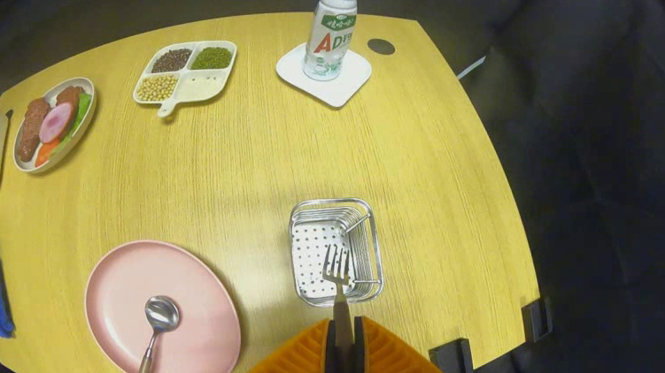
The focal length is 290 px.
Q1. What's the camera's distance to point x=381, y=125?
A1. About 42.8 centimeters from the camera.

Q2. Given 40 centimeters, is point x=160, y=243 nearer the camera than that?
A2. yep

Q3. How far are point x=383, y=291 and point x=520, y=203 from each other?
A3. I get 59.3 centimeters.

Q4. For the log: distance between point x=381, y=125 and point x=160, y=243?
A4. My estimate is 35.0 centimeters.

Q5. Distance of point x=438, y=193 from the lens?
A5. 39.0 centimeters.

